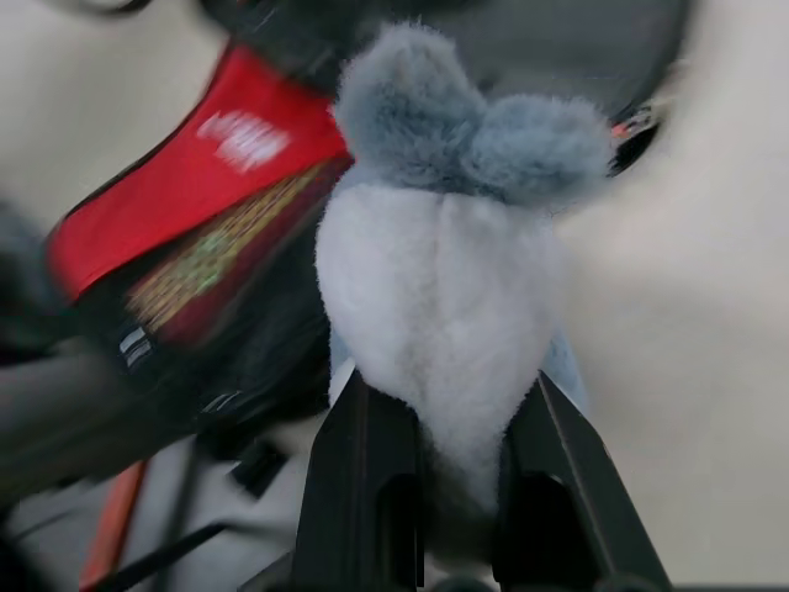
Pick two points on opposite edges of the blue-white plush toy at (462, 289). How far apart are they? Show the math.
Real size ≈ 3.3 cm
Opposite edges: (316, 257), (556, 311)
Apparent size = √((556 − 316)² + (311 − 257)²) = 246 px
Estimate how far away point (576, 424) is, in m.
0.063
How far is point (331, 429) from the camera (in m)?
0.063
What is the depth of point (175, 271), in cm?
20.7
